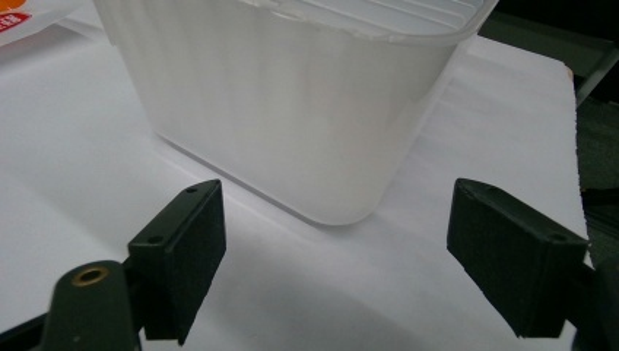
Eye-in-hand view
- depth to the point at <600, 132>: 156 cm
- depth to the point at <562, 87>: 29 cm
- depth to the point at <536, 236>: 7 cm
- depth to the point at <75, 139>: 17 cm
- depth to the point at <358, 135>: 10 cm
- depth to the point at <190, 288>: 7 cm
